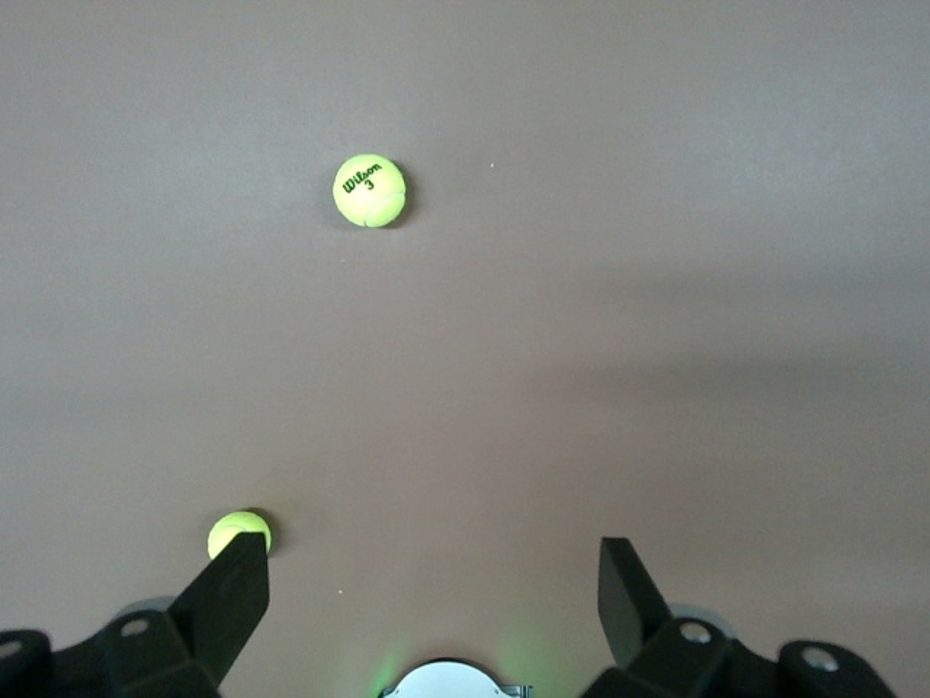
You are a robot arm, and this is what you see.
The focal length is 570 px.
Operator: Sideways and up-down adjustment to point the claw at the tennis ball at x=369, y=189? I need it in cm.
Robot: left by 8cm, up by 18cm
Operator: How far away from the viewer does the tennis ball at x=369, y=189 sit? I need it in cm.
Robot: ~52cm
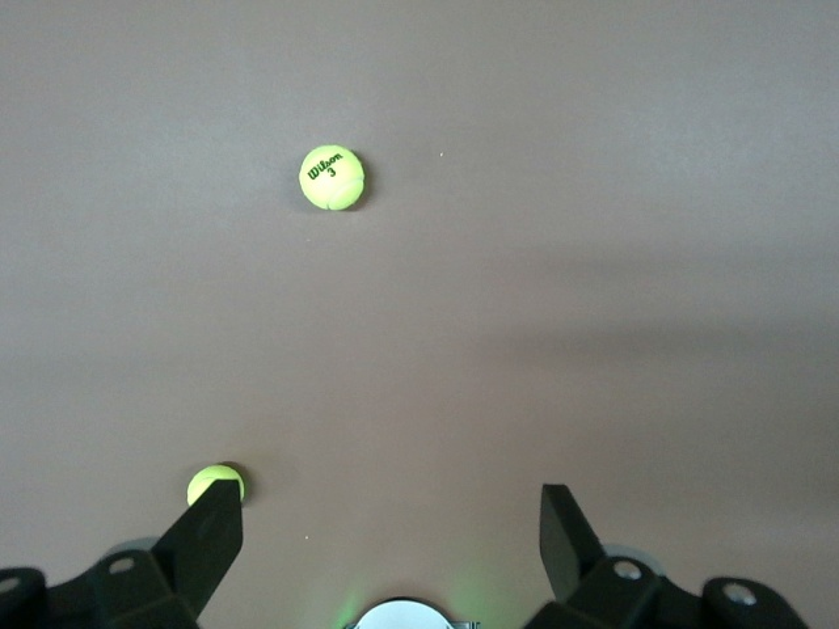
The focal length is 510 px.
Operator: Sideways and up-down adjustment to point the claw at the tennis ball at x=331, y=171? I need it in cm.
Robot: left by 9cm, up by 18cm
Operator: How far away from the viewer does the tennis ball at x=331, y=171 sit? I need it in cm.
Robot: ~52cm
